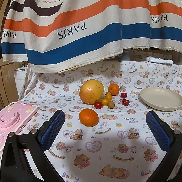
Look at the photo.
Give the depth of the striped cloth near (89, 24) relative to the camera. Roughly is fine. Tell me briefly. 32 centimeters, roughly.
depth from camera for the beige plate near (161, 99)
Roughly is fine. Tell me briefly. Depth: 35 centimeters.
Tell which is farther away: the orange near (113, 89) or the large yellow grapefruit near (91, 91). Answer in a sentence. That's the orange.
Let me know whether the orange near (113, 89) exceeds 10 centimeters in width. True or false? False
